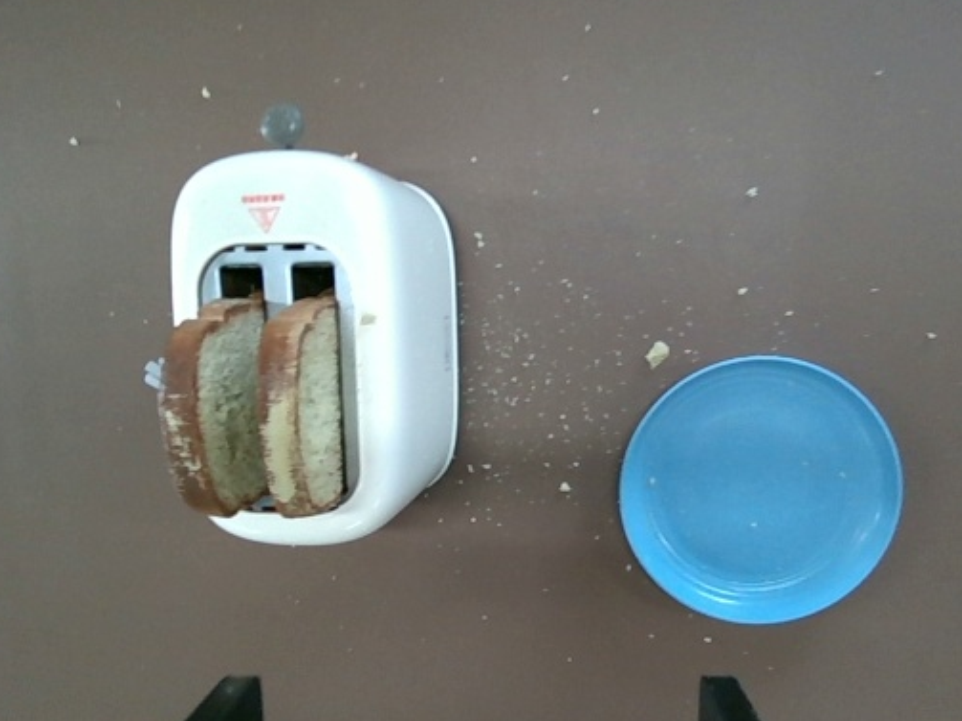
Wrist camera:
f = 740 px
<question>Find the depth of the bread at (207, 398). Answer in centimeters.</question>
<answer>approximately 35.3cm</answer>
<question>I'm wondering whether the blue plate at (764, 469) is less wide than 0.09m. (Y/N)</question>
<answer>N</answer>
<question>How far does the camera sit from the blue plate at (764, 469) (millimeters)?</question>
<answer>approximately 545mm</answer>
